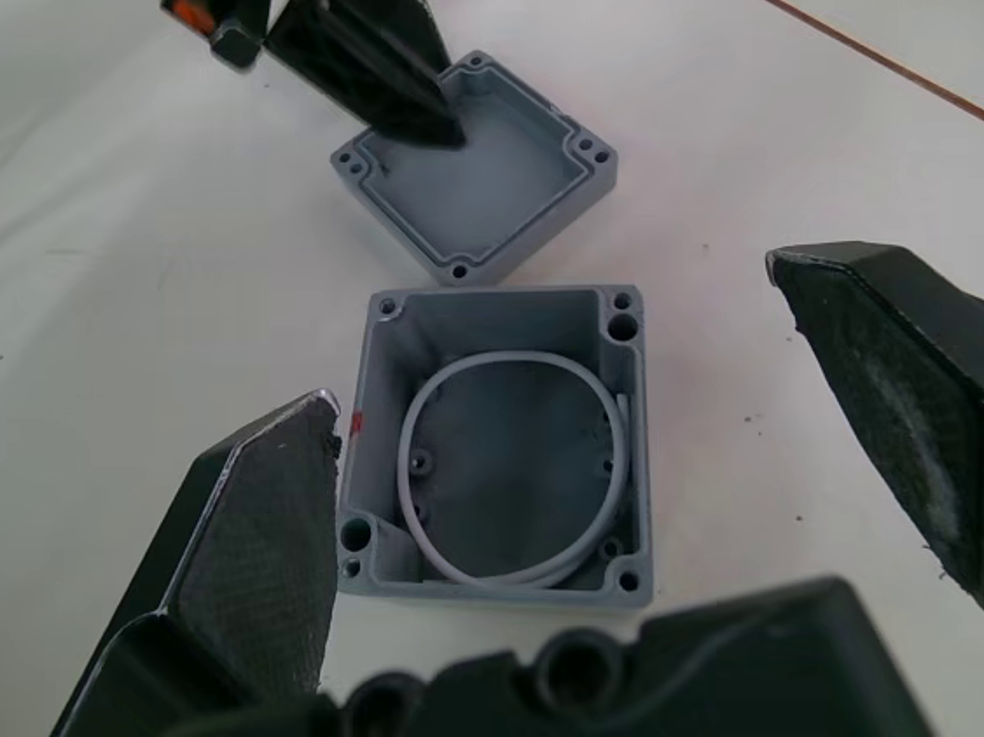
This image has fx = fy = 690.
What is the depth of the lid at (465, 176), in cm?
23.3
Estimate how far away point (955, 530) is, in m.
0.07
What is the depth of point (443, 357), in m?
0.19
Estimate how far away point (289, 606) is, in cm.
7.8
